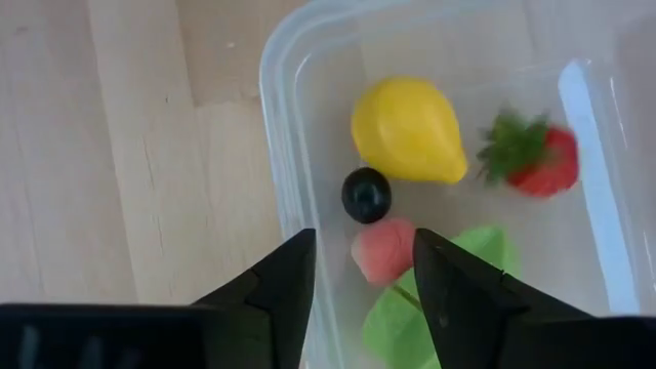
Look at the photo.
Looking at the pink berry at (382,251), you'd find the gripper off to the left in this shot.
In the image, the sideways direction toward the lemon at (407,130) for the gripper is right.
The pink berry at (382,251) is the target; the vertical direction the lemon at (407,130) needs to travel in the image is down.
